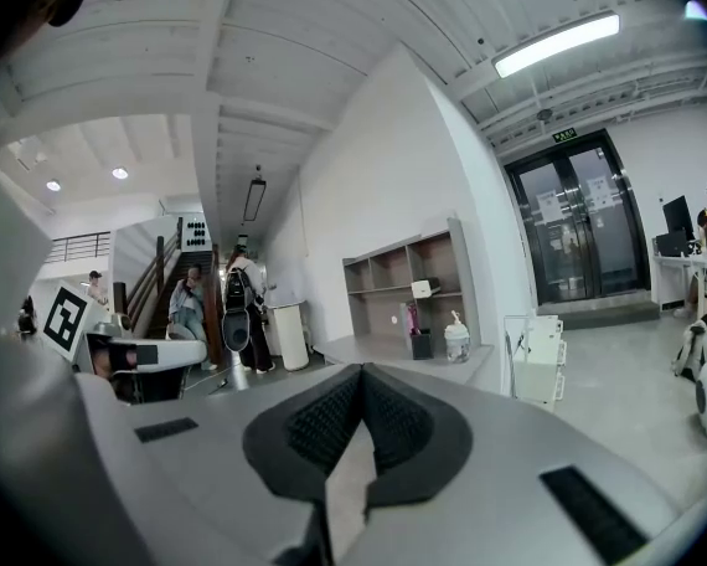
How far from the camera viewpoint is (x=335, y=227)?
1705 mm

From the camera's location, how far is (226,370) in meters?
2.08

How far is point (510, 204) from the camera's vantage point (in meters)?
1.46

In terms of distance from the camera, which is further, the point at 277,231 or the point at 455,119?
the point at 277,231

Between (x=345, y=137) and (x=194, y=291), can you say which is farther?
(x=194, y=291)

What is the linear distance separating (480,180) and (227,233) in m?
5.04

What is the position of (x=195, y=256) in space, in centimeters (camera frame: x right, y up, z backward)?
(-411.1, 64.8, -407.5)

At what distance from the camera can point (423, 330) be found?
843mm

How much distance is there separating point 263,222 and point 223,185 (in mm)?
1507

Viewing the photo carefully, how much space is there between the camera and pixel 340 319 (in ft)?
5.93

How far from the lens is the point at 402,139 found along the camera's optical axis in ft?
3.19

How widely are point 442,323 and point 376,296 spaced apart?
52.5 cm

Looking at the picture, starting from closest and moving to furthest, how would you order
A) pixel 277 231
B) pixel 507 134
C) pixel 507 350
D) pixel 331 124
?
1. pixel 507 350
2. pixel 331 124
3. pixel 507 134
4. pixel 277 231

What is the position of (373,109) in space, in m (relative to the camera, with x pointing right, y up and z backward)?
(0.143, 1.326, -1.116)

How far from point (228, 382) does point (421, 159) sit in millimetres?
2626

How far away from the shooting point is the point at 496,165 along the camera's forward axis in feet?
4.84

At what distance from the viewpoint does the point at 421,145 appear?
0.88 m

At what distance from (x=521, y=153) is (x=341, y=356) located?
3651mm

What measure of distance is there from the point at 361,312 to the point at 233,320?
1.27 m

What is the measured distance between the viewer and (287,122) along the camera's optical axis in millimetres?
1598

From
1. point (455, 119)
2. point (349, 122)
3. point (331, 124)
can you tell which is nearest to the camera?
point (455, 119)

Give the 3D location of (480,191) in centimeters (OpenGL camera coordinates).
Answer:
(66.4, 47.6, -80.3)
